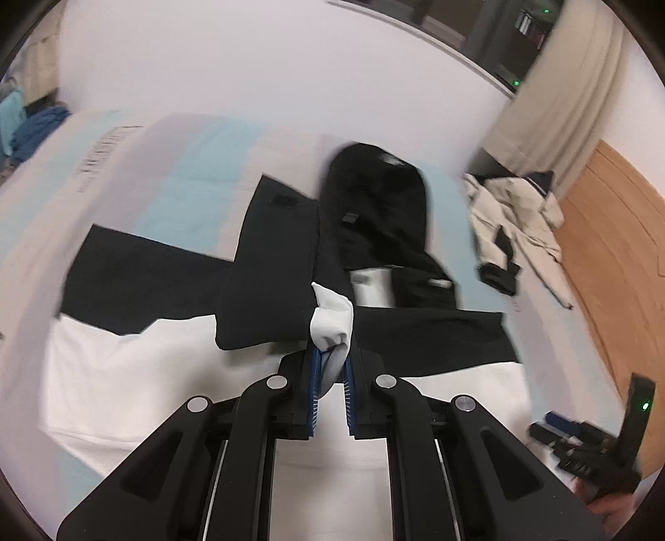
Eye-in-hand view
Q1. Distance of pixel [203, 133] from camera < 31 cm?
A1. no

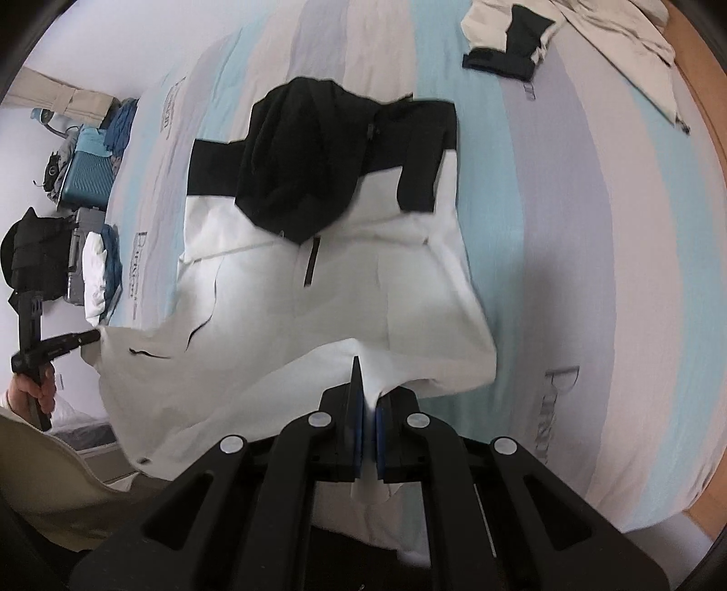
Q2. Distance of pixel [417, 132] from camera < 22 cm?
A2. no

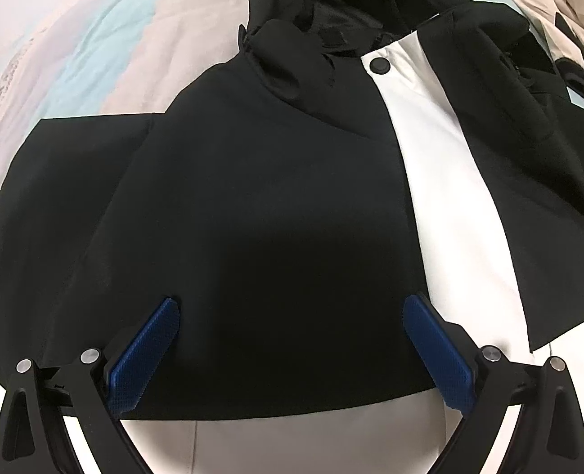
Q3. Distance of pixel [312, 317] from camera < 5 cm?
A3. no

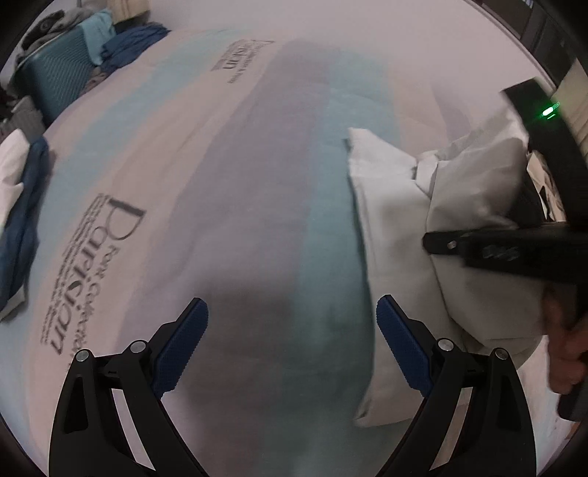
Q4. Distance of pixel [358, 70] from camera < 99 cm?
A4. yes

